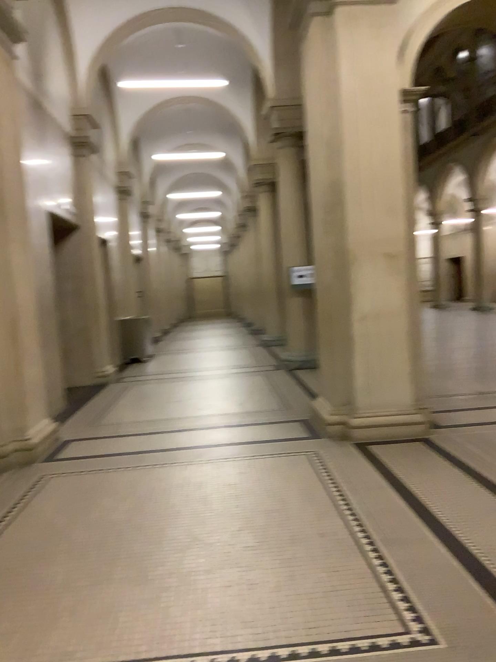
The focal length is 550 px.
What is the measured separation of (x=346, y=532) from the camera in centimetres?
321

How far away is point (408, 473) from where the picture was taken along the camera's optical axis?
4.12 m

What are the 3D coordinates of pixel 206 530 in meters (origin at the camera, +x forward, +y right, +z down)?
(3.36, -0.25, 1.26)

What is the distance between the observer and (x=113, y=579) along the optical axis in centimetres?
284

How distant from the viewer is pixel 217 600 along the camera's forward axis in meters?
2.60

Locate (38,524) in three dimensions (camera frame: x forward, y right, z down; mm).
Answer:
(3637, -1375, 1328)

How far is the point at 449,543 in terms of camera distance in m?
3.01

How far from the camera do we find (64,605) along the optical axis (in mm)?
2627

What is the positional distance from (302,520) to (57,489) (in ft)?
6.67

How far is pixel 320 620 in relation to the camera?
2.39 metres

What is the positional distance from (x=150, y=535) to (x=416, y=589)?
62.3 inches

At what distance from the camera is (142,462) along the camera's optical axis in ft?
15.6

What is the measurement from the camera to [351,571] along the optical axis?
2.78 m

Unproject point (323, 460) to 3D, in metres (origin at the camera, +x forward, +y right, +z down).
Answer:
(4.52, 0.62, 1.12)
